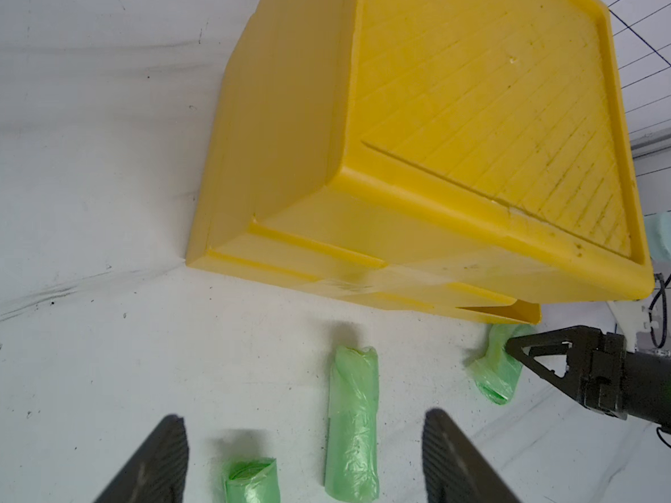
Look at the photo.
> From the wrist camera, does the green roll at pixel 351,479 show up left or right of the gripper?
Right, judging by the image.
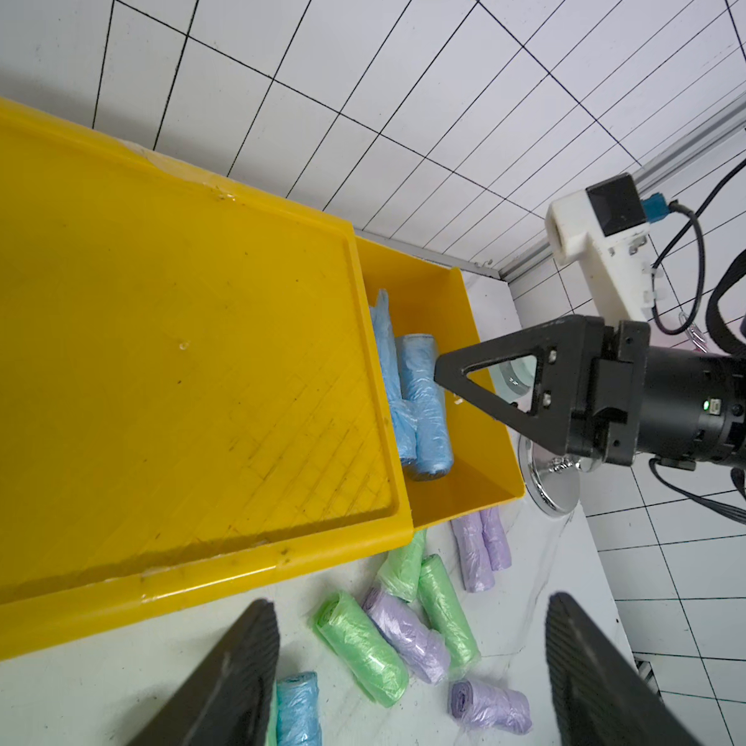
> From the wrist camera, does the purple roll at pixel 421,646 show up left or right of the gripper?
Right, judging by the image.
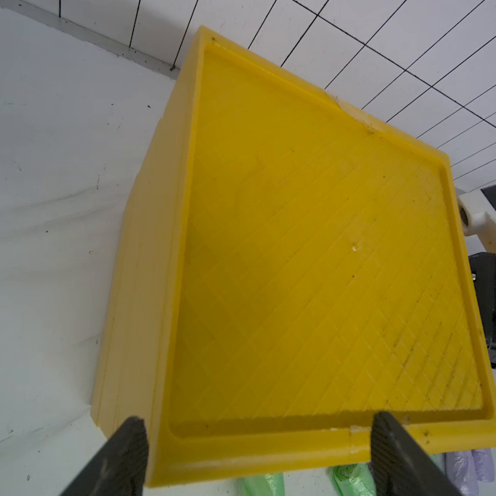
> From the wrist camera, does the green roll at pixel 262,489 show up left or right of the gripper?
Right, judging by the image.
